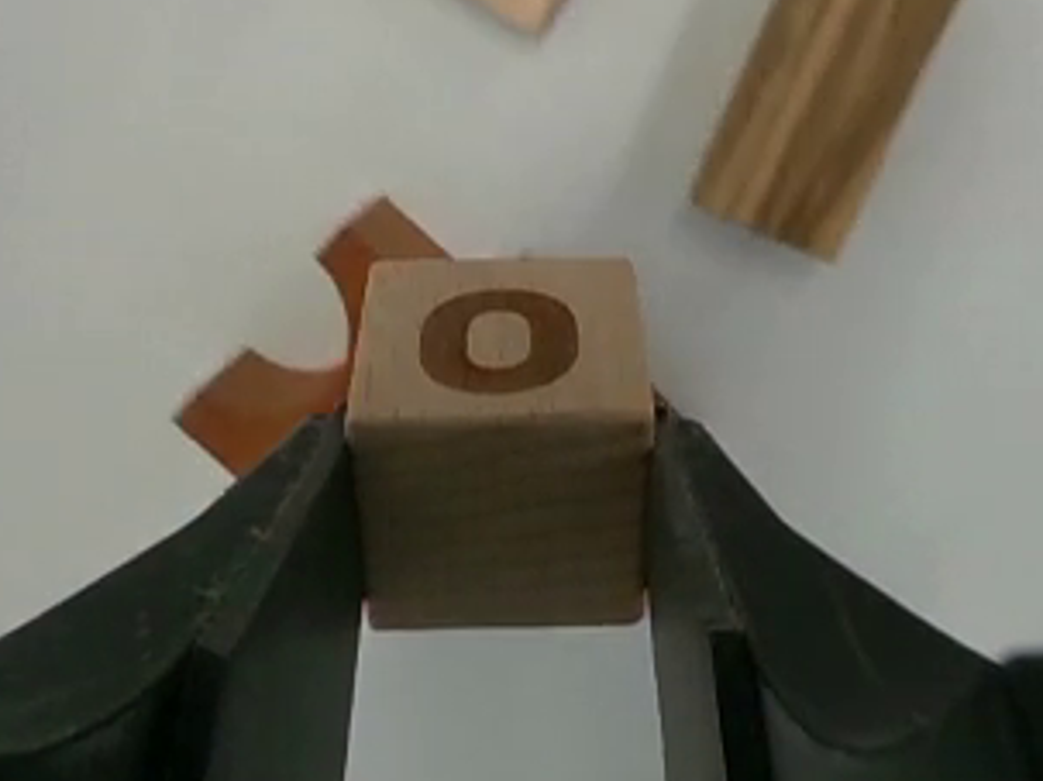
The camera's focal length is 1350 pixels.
In top-left-origin pixel coordinates, is the y of the smaller block near (504,393) minus the y of the grainy tan block near (865,1) positive or negative? Format: JSON -> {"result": "positive"}
Sweeping your eyes across this photo in one direction, from which side, left or right, should you start so that the grainy tan block near (865,1) is seen before the smaller block near (504,393)? Format: JSON -> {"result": "right"}
If the image were rotated 180 degrees, which side of the smaller block near (504,393) would the grainy tan block near (865,1) be on, right or left? Format: JSON -> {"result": "left"}
If both were the same real size, which would look bigger in the photo: the grainy tan block near (865,1) or the smaller block near (504,393)? Format: JSON -> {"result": "the smaller block"}
If the camera may only move in a straight line, which of the grainy tan block near (865,1) or the smaller block near (504,393) is the shorter trip to bump? Format: JSON -> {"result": "the smaller block"}
